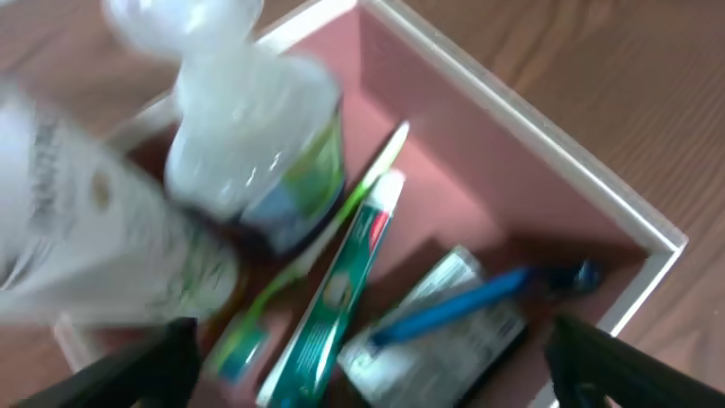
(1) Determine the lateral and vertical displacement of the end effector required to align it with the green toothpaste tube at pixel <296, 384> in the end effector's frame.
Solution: 3.5 centimetres to the left and 9.6 centimetres down
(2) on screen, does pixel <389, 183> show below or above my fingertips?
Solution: above
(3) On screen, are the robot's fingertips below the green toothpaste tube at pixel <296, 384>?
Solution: no
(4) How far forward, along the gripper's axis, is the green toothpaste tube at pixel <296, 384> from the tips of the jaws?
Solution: 5.9 centimetres
